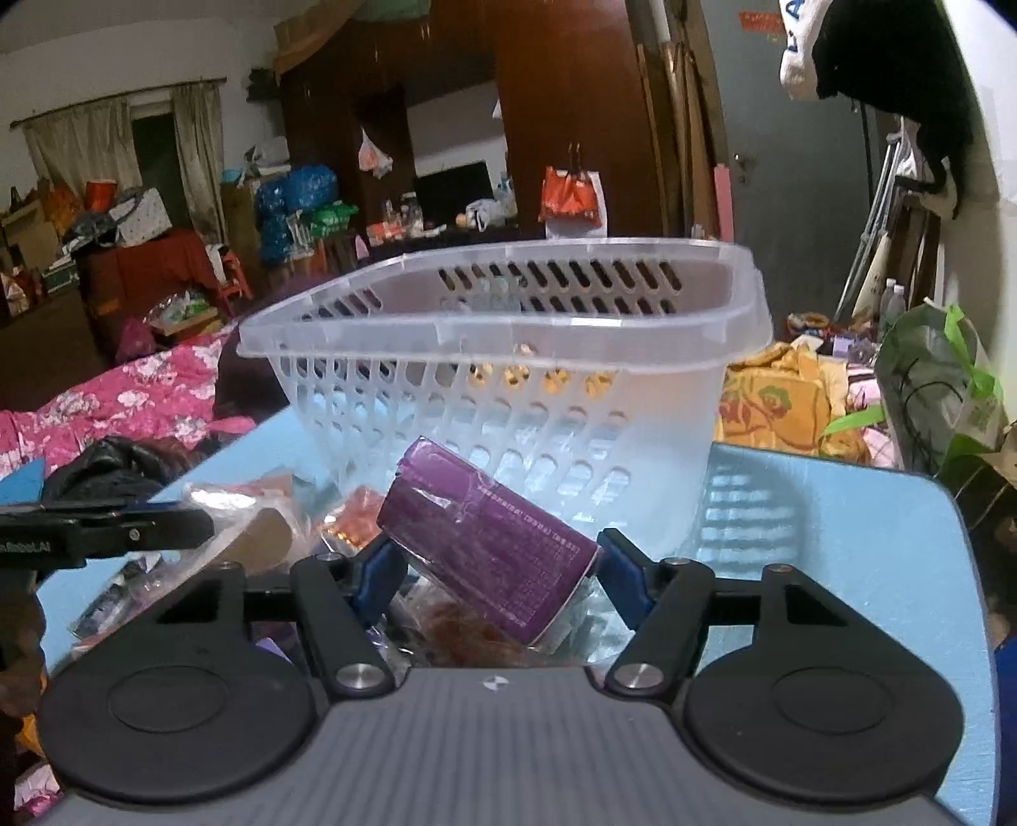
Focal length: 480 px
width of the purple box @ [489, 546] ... 3 centimeters
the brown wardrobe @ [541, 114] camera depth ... 197 centimeters
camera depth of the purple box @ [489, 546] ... 12 centimeters
